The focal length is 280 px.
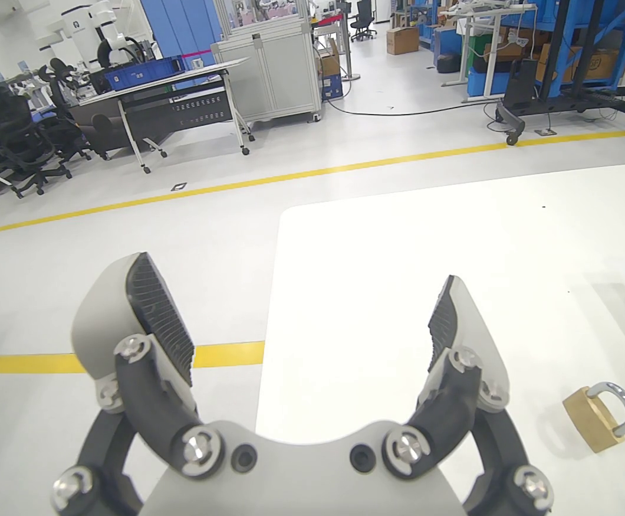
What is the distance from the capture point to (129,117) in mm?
2732

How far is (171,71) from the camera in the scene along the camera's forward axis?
7.989 ft

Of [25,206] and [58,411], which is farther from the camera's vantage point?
[25,206]

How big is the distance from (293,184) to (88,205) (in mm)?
2087

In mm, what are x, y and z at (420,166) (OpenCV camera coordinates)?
(789, -668, 2053)

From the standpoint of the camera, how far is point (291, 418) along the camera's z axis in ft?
0.882

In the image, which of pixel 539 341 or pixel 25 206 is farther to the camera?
pixel 25 206

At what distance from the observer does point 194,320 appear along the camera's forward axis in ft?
4.556

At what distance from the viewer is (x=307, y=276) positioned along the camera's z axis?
398mm

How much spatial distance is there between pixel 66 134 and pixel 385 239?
5.004m

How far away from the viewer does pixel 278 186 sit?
2195 millimetres

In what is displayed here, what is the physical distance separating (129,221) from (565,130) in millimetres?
3504

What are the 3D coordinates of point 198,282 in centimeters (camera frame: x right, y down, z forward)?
(-64.8, 13.9, 158.2)

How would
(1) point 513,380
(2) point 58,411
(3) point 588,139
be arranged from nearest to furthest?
(1) point 513,380
(2) point 58,411
(3) point 588,139

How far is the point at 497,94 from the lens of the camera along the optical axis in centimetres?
275.2

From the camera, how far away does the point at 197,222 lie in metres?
2.029

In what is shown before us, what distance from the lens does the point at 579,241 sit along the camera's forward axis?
1.188 feet

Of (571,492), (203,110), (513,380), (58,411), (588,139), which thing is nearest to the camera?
(571,492)

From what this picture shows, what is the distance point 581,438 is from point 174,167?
3.329 metres

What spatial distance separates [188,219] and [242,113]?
5.496 feet

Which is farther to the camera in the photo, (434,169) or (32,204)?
(32,204)

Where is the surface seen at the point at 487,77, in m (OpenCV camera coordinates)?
(1.671, -1.728, 2.617)

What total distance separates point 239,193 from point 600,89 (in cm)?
313.9
